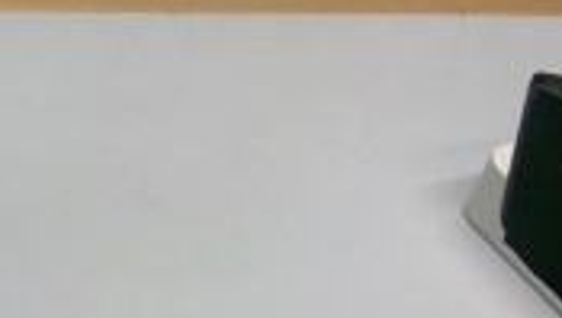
- depth margin pixel x=415, y=62 over the power strip at pixel x=486, y=191: 5.3 inches
- proximity winner pixel x=17, y=265 vs pixel x=155, y=110: pixel x=17, y=265
- Euclidean distance the power strip at pixel x=486, y=191 to pixel x=415, y=62: 6.1 inches
- true distance pixel x=271, y=14 to pixel x=17, y=265: 10.9 inches
